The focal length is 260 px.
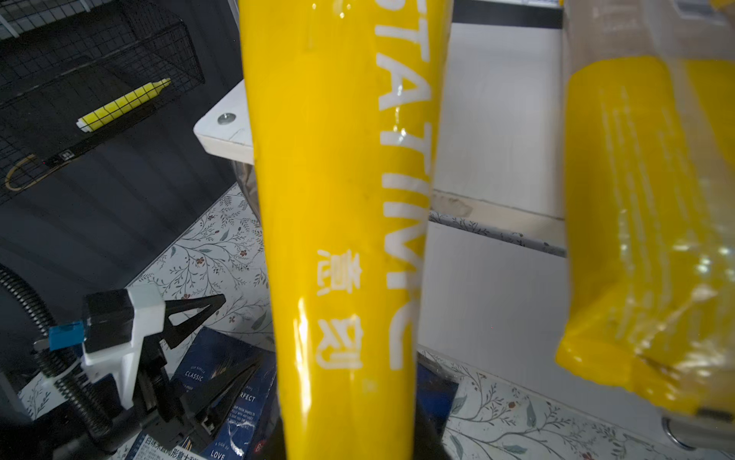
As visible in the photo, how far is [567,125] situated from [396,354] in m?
0.147

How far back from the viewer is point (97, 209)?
0.476 metres

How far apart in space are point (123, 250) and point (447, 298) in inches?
25.30

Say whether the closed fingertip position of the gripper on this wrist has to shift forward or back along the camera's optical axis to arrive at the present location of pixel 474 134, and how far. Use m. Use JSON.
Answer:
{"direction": "forward", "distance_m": 0.056}

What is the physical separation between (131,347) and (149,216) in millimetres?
456

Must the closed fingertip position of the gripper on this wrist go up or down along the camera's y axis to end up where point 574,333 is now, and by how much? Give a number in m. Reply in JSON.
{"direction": "up", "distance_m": 0.018}

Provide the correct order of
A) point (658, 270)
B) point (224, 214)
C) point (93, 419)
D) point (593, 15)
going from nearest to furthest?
point (658, 270) → point (593, 15) → point (93, 419) → point (224, 214)

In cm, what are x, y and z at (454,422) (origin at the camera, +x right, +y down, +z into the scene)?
(13.9, 25.5, 35.3)

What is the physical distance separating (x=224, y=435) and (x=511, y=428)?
0.368 metres

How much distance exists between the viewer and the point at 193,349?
368 millimetres

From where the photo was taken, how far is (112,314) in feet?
0.614

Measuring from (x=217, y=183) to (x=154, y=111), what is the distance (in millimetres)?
321

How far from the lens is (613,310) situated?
0.077 m

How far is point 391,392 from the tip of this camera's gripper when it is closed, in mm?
45

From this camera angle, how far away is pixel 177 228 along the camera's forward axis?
0.621 m

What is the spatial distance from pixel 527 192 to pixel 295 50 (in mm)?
121

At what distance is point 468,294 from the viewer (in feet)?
1.258

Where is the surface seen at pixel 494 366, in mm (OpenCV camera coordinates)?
(181, 171, 330)

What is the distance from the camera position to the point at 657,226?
82mm

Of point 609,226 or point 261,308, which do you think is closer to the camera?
point 609,226

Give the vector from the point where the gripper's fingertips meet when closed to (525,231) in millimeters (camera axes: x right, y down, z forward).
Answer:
(84, -47, 30)

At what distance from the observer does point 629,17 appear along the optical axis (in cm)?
15.8

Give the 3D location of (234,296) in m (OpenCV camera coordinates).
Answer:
(-0.225, 0.127, 0.484)

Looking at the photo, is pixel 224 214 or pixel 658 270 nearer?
pixel 658 270

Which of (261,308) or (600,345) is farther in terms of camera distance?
(261,308)

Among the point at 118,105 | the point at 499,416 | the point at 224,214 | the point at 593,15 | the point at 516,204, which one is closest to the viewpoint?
the point at 516,204

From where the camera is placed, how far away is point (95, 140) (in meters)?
0.323
